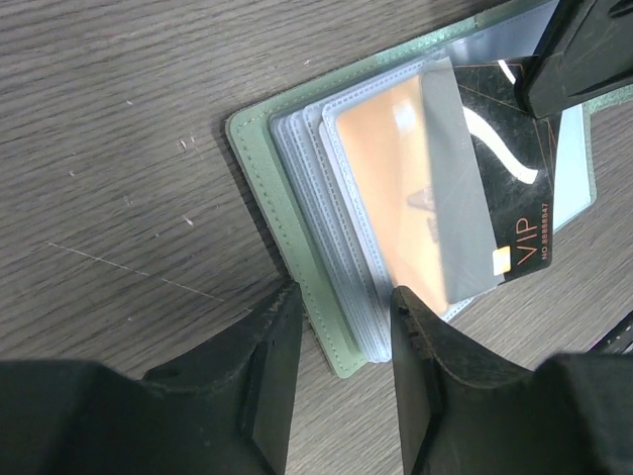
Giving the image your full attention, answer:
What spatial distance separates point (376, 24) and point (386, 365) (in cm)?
12.9

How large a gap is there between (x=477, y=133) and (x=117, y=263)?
122mm

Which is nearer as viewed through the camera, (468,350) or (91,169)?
(468,350)

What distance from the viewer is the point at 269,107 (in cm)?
13.3

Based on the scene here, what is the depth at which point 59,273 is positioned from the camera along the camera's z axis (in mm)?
121

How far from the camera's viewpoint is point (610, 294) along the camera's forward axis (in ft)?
0.812

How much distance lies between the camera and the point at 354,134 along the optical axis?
132 mm

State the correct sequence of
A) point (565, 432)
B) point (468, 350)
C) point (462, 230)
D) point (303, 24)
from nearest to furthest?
point (565, 432) < point (468, 350) < point (303, 24) < point (462, 230)

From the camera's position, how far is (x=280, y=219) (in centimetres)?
14.0

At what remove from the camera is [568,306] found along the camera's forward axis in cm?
23.0

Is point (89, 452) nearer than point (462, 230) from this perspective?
Yes

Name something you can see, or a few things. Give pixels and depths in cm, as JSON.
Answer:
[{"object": "soft open card holder", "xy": [251, 177], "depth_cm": 13.4}, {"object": "thin black card", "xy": [517, 187], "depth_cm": 16.0}]

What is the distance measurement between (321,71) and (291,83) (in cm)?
1.1

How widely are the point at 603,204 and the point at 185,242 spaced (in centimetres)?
21.7

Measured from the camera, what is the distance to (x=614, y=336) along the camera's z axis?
0.260 metres

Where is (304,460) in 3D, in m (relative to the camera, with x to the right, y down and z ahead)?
(-0.004, 0.087, 0.170)

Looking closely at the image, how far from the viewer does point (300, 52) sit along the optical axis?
13.6cm

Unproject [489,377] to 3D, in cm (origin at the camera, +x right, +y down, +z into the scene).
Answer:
(2.9, 2.3, 7.0)
